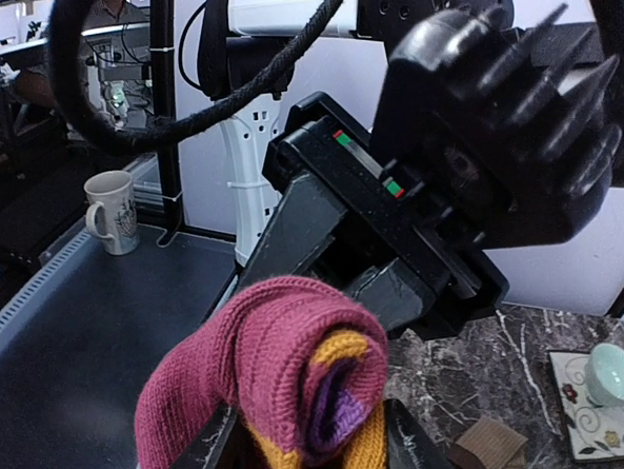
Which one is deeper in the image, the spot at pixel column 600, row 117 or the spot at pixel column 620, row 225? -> the spot at pixel column 620, row 225
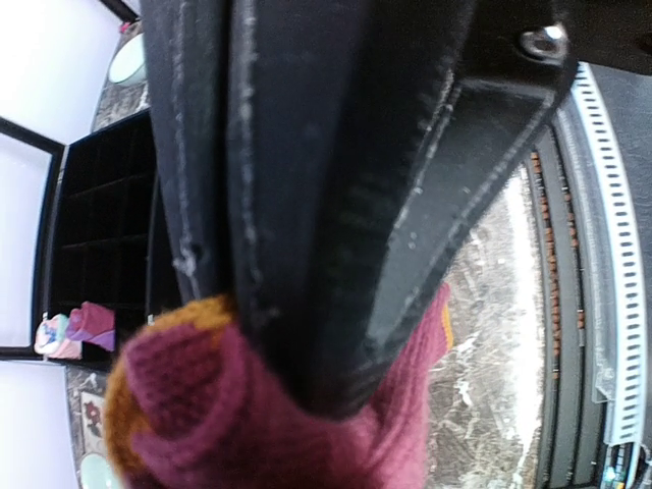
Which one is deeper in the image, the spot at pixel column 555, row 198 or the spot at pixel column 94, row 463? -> the spot at pixel column 94, row 463
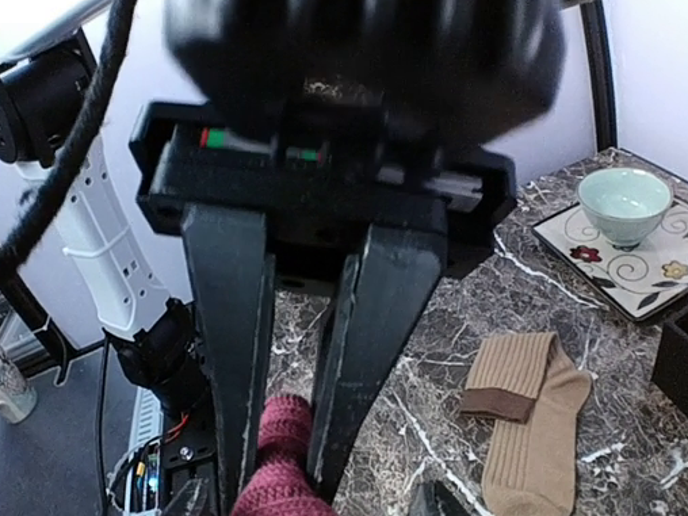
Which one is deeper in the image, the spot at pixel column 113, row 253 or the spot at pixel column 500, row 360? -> the spot at pixel column 500, row 360
